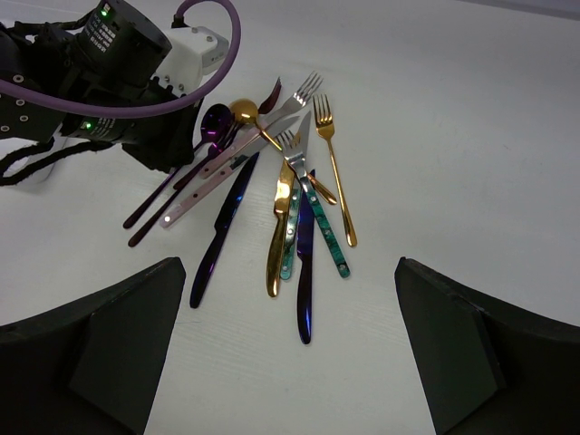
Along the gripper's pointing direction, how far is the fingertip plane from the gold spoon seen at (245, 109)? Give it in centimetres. 35.2 cm.
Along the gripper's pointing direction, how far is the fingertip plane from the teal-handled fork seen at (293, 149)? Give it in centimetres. 29.4 cm.
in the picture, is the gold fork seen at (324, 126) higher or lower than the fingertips Higher.
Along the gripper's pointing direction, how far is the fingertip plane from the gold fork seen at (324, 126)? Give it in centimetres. 32.7 cm.
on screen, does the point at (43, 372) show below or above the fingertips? Below.
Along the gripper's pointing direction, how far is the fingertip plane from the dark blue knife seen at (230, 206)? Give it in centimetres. 22.4 cm.
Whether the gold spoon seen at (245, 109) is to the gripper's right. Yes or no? No.
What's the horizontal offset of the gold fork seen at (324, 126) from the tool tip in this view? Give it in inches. 1.9 in to the right.
